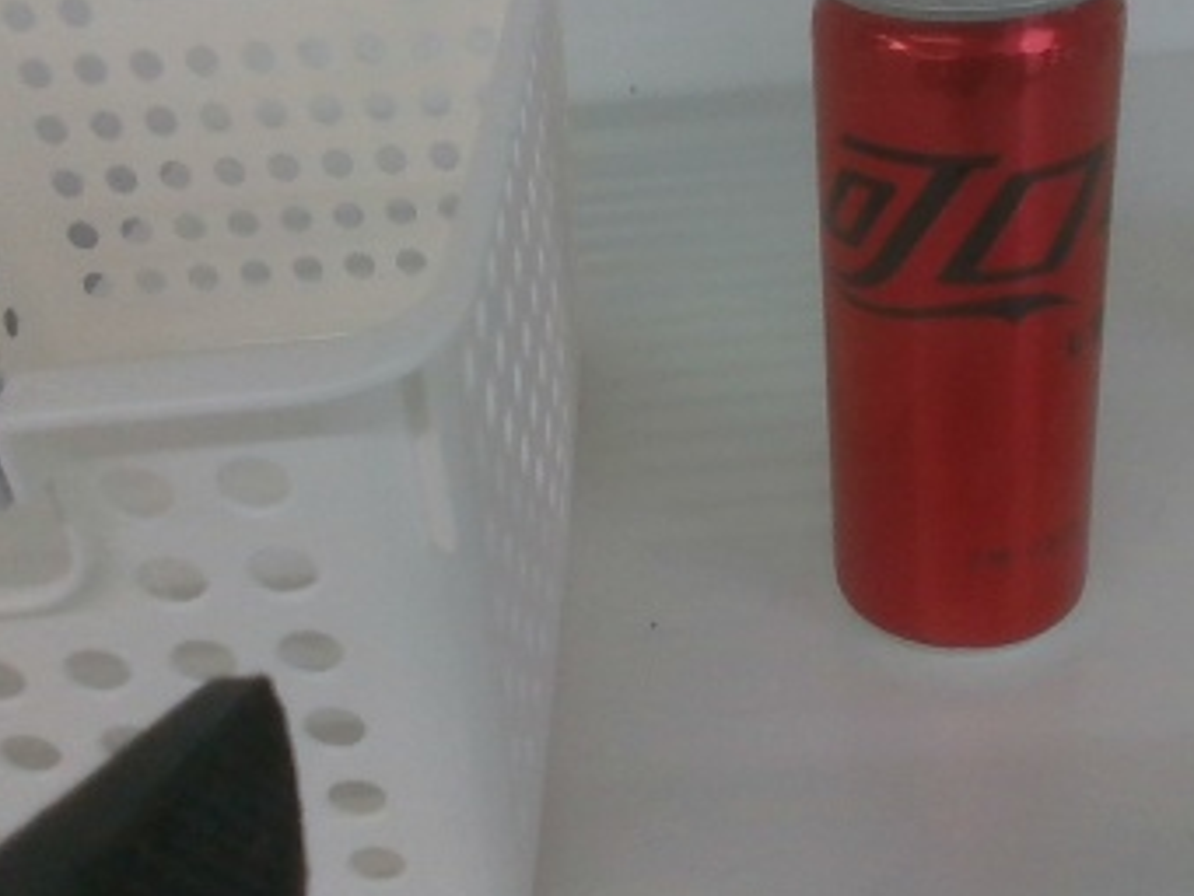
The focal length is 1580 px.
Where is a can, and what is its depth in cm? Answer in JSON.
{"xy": [968, 8], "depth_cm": 25.7}
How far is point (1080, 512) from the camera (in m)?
0.328
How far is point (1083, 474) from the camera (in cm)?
32.4
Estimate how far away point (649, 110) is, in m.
0.627
